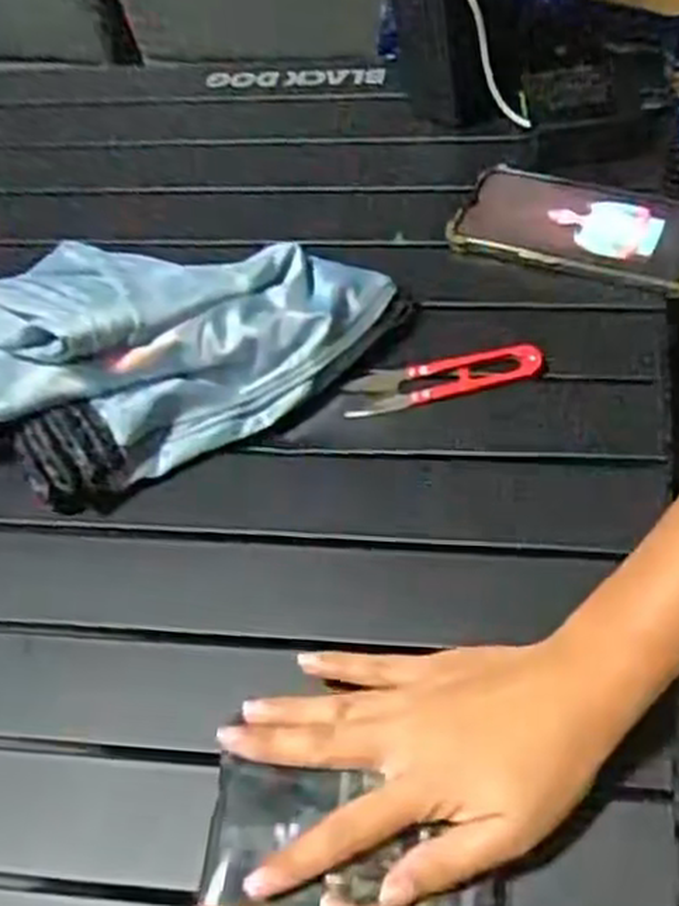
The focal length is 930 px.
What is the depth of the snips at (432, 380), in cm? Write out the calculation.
Edge pixels: (346, 409), (544, 364)
Real size: about 12.0 cm
Size in the image = sqrt((544 - 346)^2 + (409 - 364)^2) = 203 px
Depth = focal length * real size / size in the image = 930 * 12.0 / 203 = 55.0 cm
